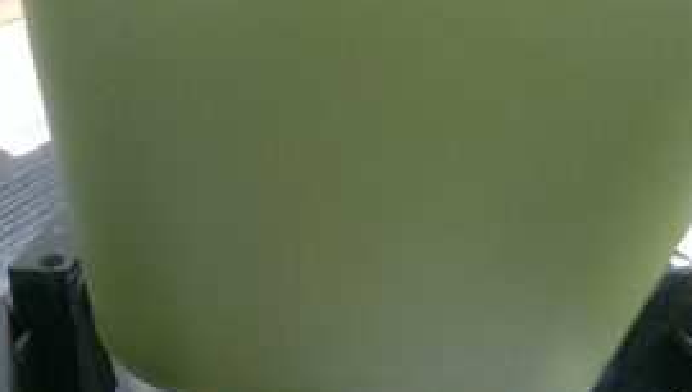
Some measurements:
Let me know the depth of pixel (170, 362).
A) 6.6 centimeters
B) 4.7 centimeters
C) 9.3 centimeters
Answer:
A)
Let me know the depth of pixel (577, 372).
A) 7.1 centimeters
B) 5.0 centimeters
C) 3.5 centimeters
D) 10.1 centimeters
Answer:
A)
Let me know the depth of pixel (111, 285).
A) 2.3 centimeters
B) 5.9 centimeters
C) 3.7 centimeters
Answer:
B)
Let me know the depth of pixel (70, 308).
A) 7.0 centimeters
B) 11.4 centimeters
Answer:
A)
